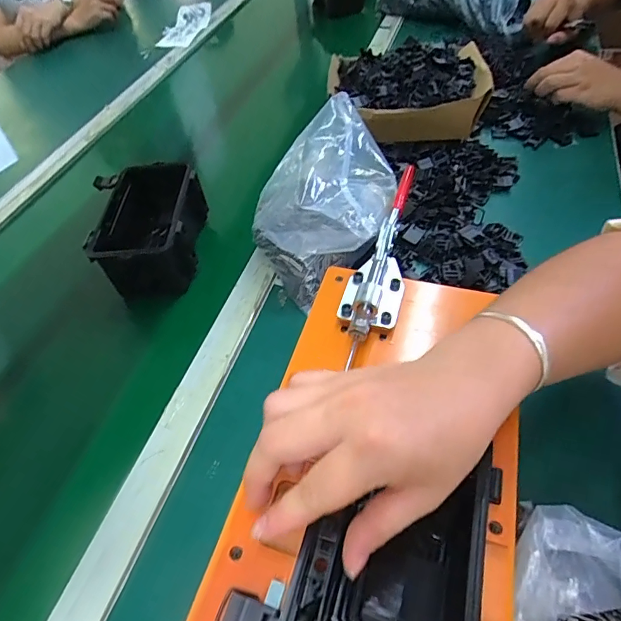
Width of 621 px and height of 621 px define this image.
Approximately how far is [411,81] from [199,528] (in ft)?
2.085

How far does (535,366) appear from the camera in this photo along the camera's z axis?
9.93 inches

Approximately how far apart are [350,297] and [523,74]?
66.1cm

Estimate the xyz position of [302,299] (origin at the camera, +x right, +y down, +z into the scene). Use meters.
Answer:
(-0.009, -0.012, 0.508)

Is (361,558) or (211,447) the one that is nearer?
(361,558)

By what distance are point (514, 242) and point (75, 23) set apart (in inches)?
45.34

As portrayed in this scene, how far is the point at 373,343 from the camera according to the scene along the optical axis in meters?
0.384

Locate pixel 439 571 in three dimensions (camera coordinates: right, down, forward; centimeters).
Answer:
(8.7, 17.6, 30.9)

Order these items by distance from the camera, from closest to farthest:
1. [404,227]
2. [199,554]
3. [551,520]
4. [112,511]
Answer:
[551,520], [112,511], [199,554], [404,227]

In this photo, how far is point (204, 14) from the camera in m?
1.031

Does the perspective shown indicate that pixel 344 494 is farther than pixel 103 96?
No

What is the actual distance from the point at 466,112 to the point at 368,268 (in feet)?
1.187

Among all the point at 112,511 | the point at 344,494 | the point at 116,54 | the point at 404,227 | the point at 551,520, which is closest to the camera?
the point at 344,494

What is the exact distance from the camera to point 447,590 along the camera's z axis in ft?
0.994

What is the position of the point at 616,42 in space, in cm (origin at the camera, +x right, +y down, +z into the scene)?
(76.6, -67.0, 112.1)

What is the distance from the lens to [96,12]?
1.064 metres

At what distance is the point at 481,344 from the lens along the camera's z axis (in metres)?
0.263

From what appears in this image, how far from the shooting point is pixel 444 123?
638 mm

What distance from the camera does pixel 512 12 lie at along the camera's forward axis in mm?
857

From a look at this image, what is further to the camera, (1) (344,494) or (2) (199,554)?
(2) (199,554)

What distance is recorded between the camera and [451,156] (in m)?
0.624

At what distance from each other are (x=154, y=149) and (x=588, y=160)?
70.92 inches

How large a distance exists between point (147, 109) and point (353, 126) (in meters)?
1.661
